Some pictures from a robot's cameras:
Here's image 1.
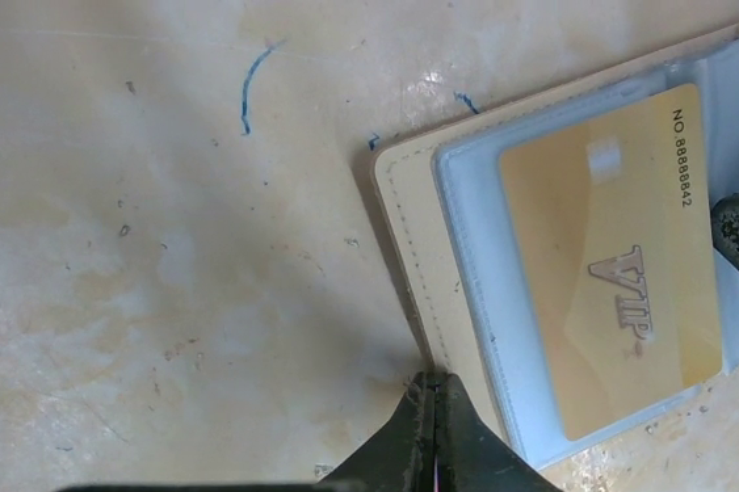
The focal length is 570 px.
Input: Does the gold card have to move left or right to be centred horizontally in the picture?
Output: Left
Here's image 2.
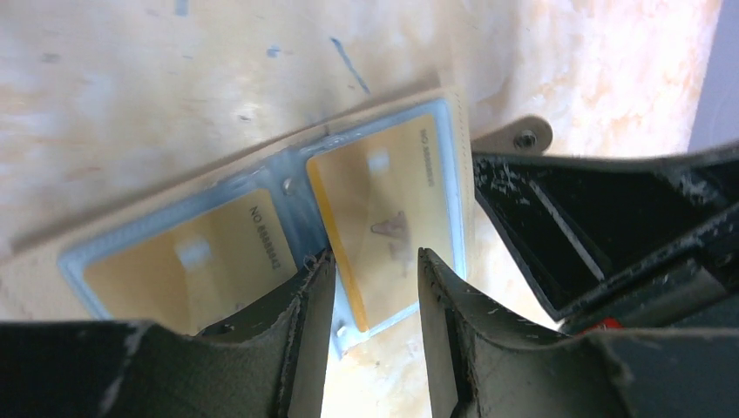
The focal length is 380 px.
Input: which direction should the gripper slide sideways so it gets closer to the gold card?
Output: Left
